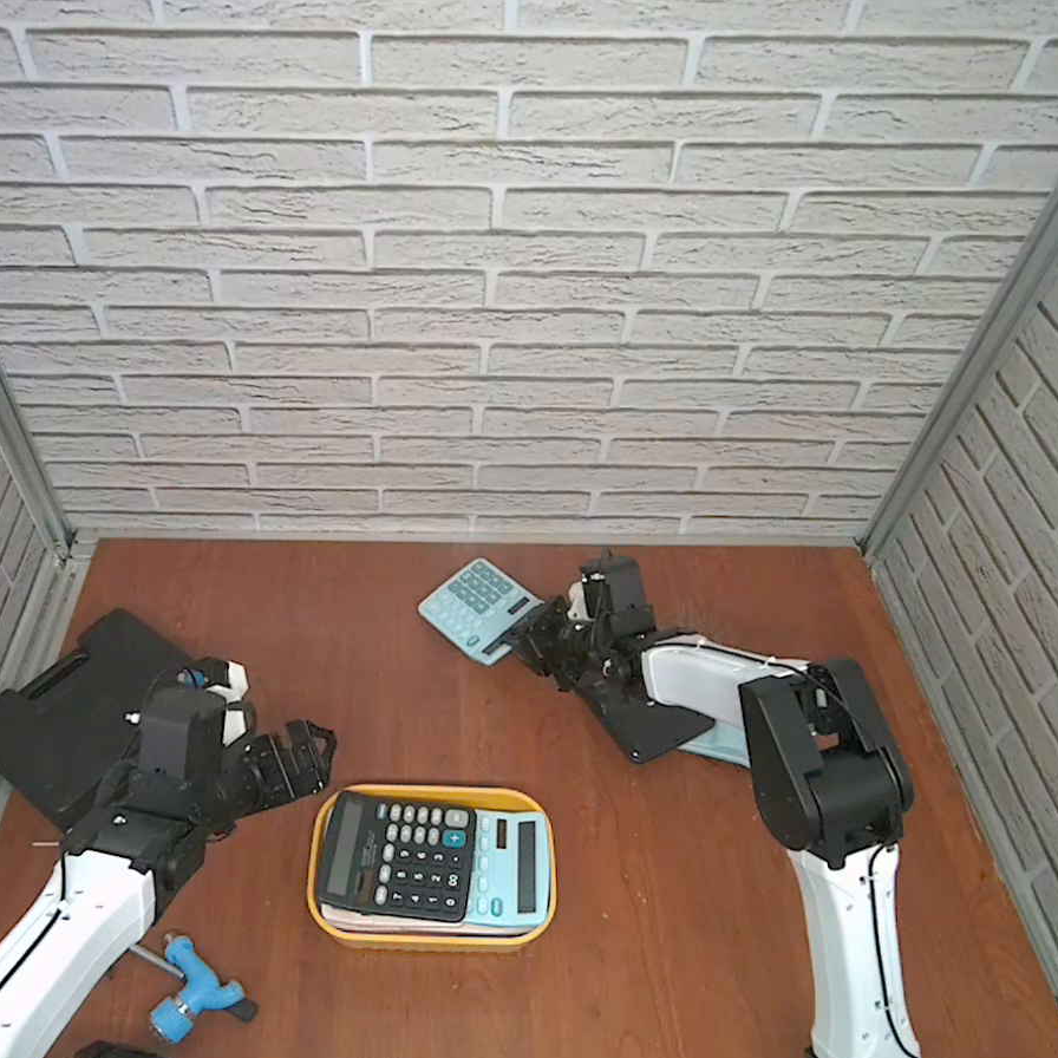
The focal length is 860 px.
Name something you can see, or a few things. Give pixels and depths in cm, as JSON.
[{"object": "large black case", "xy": [52, 733], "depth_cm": 96.5}]
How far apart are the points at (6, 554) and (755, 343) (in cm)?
98.8
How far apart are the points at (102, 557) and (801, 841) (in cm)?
98.2
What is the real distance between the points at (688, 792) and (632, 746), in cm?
8.2
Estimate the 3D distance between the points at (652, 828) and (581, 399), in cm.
53.6
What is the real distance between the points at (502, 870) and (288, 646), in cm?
42.1
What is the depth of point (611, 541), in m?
1.255
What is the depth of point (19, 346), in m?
1.035
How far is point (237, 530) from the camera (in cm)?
126.6
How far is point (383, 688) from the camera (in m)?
1.074
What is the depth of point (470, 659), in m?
1.080
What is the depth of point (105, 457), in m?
1.167
